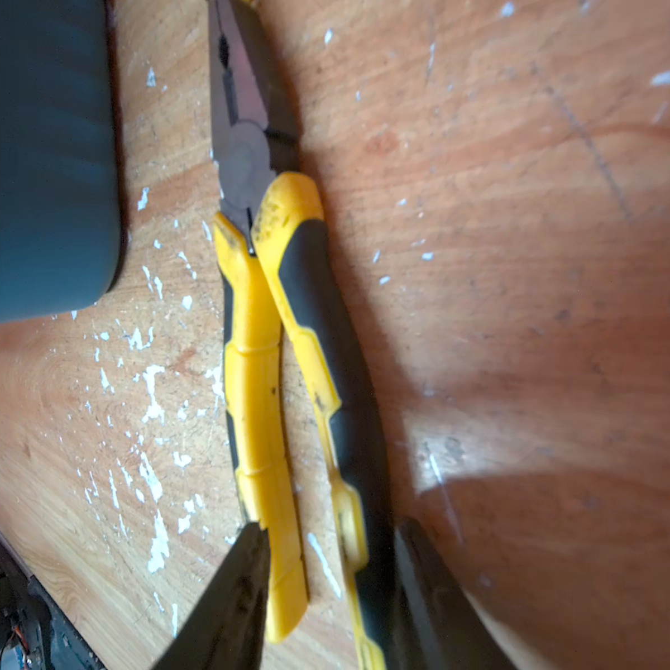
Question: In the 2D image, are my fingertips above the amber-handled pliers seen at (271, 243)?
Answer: No.

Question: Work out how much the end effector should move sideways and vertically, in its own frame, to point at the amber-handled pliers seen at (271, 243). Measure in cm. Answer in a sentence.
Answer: To line the gripper up with the amber-handled pliers seen at (271, 243) in its own frame, it should move 1.6 cm left and 6.3 cm up.

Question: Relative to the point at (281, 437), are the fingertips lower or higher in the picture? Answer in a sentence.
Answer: The fingertips are lower in the picture.

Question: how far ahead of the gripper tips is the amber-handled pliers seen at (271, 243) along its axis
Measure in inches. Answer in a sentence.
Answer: Moving straight along its axis, the tool tip reaches the level of the amber-handled pliers seen at (271, 243) after 1.3 in.

